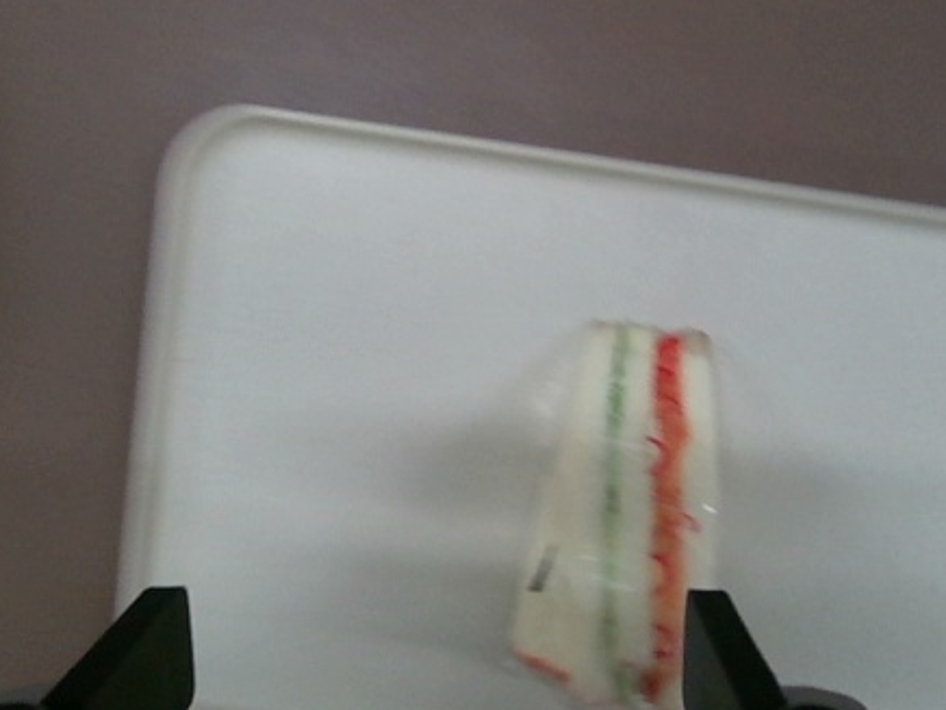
What's the forward offset of the sandwich at pixel <625, 528> from the fingertips along the tool axis? Tell me briefly. 175 mm.
Operator question: is the sandwich at pixel <625, 528> to the gripper's left in this view? Answer yes or no. no
